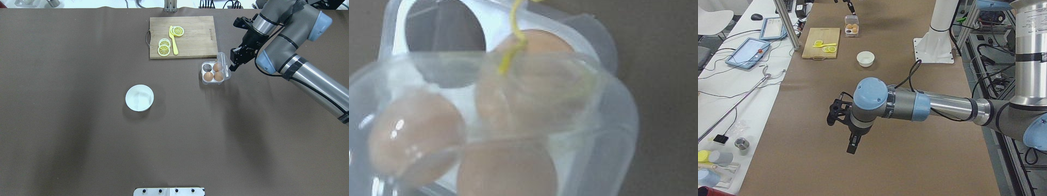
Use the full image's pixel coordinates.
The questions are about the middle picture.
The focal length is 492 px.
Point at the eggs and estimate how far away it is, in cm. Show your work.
Location: (506, 184)
Opposite edges: (458, 192), (557, 187)
Apparent size = √((557 − 458)² + (192 − 187)²) = 99 px
Real size ≈ 4.1 cm
Depth = focal length × real size / apparent size = 492 × 4.1 / 99 = 20.4 cm
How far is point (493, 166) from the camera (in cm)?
19.6
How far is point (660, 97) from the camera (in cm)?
21.0
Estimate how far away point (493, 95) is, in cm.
18.8
